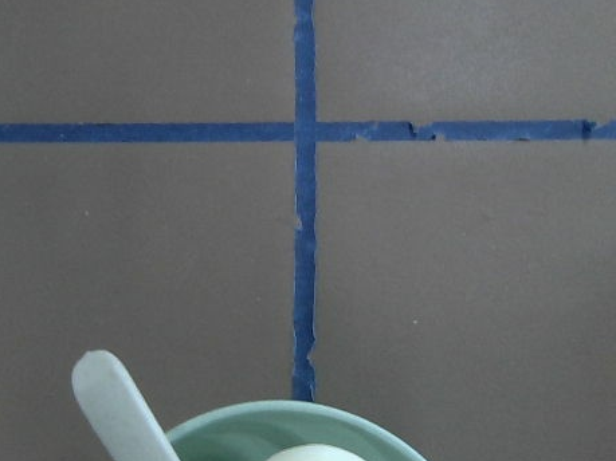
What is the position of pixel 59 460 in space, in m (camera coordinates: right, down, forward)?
(-0.102, 0.095, 0.247)

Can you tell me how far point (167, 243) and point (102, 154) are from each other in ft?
0.176

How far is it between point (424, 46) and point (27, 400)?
9.48 inches

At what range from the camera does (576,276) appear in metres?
0.272

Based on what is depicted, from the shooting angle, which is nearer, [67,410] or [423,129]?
[67,410]

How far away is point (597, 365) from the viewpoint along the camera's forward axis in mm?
262

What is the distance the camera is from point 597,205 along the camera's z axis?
281mm

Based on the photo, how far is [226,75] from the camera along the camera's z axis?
0.976 ft

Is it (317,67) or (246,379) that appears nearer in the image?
(246,379)

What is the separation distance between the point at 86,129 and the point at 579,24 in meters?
0.240

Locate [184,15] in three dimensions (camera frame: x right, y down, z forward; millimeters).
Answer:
(-61, -106, 307)

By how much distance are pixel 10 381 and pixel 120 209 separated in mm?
87

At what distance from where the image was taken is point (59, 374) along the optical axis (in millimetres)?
257

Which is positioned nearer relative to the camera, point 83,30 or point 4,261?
point 4,261

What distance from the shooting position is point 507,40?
0.996ft

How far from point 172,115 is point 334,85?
78 millimetres

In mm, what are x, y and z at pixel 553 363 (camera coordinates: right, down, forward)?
(102, 56, 262)

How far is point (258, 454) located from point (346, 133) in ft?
0.480

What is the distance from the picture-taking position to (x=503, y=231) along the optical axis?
0.278m

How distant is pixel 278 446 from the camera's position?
0.757 feet

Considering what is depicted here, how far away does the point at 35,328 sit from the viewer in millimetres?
262
